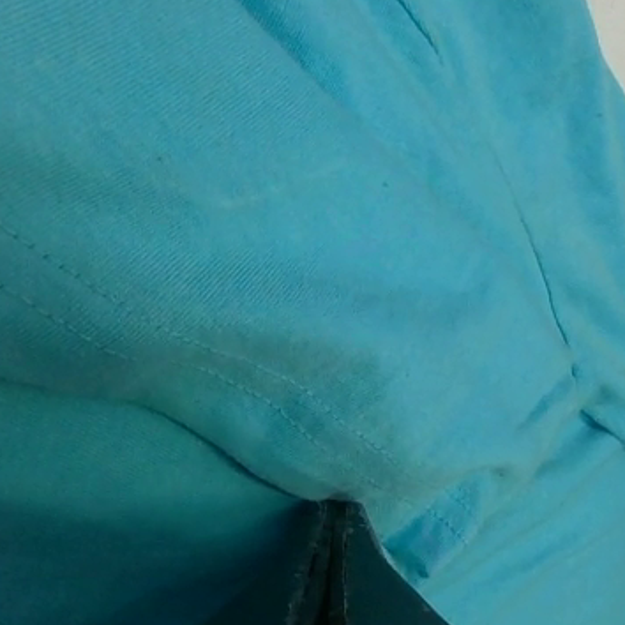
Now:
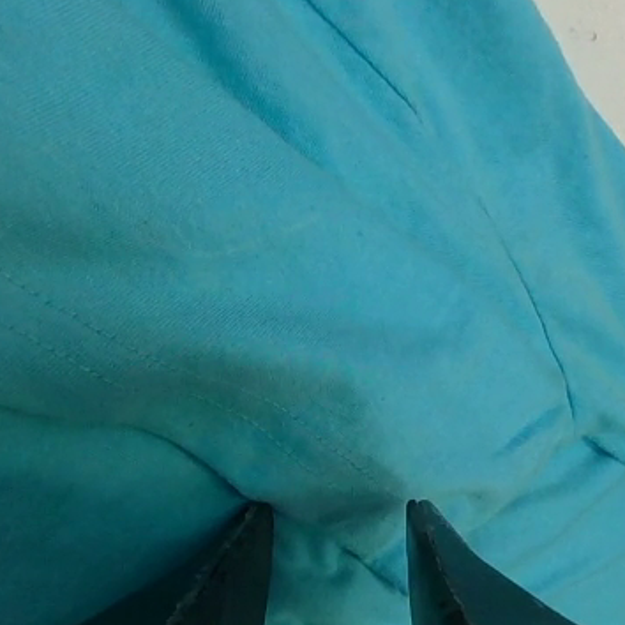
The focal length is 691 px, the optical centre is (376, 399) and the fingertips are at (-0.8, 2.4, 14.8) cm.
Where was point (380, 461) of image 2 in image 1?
[401, 440]
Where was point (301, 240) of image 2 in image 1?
[325, 189]
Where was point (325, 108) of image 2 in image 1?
[345, 37]
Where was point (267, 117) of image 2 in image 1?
[286, 43]
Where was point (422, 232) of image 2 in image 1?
[440, 186]
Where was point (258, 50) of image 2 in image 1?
out of view
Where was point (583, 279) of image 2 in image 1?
[589, 246]
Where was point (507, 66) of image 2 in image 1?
[531, 8]
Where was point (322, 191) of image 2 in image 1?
[344, 133]
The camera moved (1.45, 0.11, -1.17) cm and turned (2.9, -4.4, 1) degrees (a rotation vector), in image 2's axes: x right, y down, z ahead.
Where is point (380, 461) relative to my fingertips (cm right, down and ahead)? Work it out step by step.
Same point in image 1: (401, 440)
Lens distortion: small
With the camera's turn undone = (401, 440) rotated by (-2.9, 4.4, -1) degrees = (456, 475)
Shift in x = 456 - 380 = 76 px
Pixels from centre = 456 - 376 = 80 px
Depth = (focal length * move right - pixels from centre * move ahead) / shift = (691 * 1.45 - 80 * (-1.17)) / 76 = (1001.95 - (-93.6)) / 76 = 1095.55 / 76 = 14.4 cm
Right of the camera = (x - centre x) * depth / focal length = (380 - 376) * 14.4 / 691 = 0.1 cm
Down from the camera = (y - centre y) * depth / focal length = (461 - 399) * 14.4 / 691 = 1.3 cm
Offset = (right, down, depth) - fingertips = (0.1, 1.3, 14.4) - (-0.8, 2.4, 14.8) = (0.9, -1.1, -0.4) cm
Is that point where the fingertips would close? maybe
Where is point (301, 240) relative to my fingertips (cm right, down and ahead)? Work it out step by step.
Same point in image 1: (325, 189)
Lens distortion: small
With the camera's turn undone = (325, 189) rotated by (-2.9, 4.4, -1) degrees = (375, 228)
Shift in x = 375 - 301 = 74 px
Pixels from centre = 375 - 376 = -1 px
Depth = (focal length * move right - pixels from centre * move ahead) / shift = (691 * 1.45 - (-1) * (-1.17)) / 74 = (1001.95 - 1.17) / 74 = 1000.78 / 74 = 13.5 cm
Right of the camera = (x - centre x) * depth / focal length = (301 - 376) * 13.5 / 691 = -1.5 cm
Down from the camera = (y - centre y) * depth / focal length = (240 - 399) * 13.5 / 691 = -3.1 cm
Offset = (right, down, depth) - fingertips = (-1.5, -3.1, 13.5) - (-0.8, 2.4, 14.8) = (-0.7, -5.5, -1.3) cm
Is that point where the fingertips would close? no
